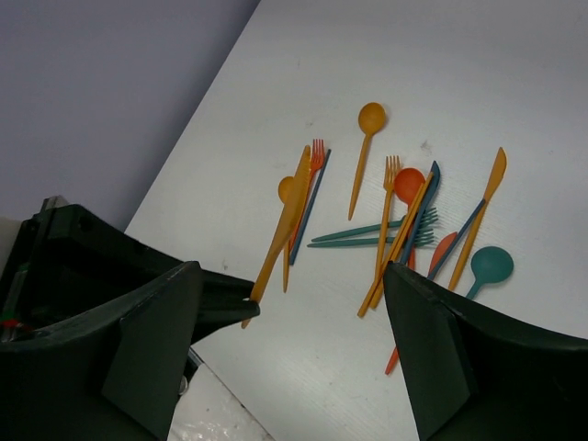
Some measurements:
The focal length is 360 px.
From the lens, pixel x=80, y=337 is about 7.1 cm away.
Going straight from pixel x=277, y=37 to pixel x=415, y=281 covers 69.5 cm.
Seen from the camera, of pixel x=277, y=37 and pixel x=471, y=209 the further one is pixel x=277, y=37.
The distance between the lens and pixel x=518, y=409 is 6.1 cm.
Looking through the camera, pixel x=68, y=74 is about 59.7 cm away.
Out of pixel x=458, y=66 and pixel x=415, y=281, closest to the camera is pixel x=415, y=281.
Straight-line distance, pixel x=518, y=409 to pixel x=471, y=209: 41.7 cm.
The vector from pixel x=80, y=337 to pixel x=68, y=74 has a length of 67.5 cm.
